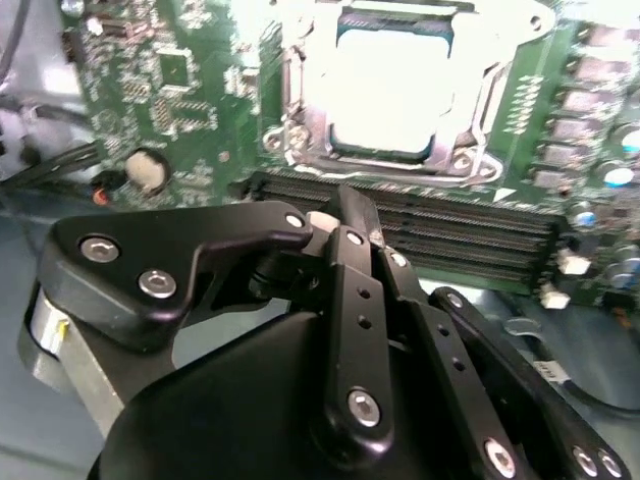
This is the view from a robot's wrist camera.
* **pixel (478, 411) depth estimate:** 7.5cm
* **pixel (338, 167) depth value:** 18.1cm
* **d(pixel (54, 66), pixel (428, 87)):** 18.7cm
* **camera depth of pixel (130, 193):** 22.0cm
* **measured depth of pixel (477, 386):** 8.2cm
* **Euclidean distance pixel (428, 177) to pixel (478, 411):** 11.9cm
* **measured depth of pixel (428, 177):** 17.6cm
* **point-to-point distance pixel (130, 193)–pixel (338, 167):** 11.9cm
